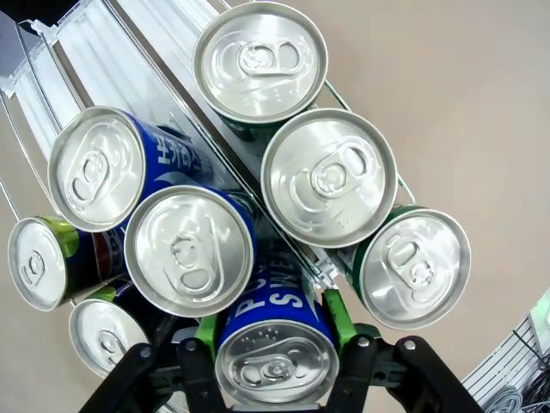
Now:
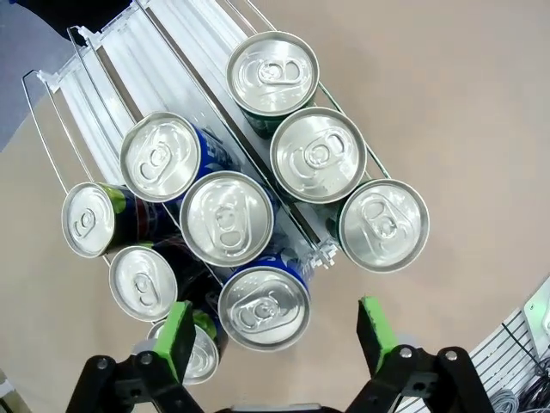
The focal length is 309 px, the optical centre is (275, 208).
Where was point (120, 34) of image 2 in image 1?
[78, 26]
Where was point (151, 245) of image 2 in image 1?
[113, 295]
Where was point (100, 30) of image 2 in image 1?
[57, 23]
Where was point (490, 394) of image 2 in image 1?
[492, 392]
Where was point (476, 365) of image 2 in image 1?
[480, 365]
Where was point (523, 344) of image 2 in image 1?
[527, 341]
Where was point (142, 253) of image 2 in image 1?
[102, 306]
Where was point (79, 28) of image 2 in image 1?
[32, 22]
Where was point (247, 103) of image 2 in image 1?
[225, 105]
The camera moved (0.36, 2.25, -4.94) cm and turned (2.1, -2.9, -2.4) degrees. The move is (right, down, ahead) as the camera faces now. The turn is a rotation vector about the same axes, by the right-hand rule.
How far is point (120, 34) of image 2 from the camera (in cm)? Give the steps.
Same point in image 1: (78, 26)
Lens distortion: too large to triangulate
Estimated depth ≈ 29.9 cm
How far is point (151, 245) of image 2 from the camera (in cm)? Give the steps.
Same point in image 1: (113, 295)
Lens distortion: too large to triangulate
Estimated depth ≈ 19.4 cm
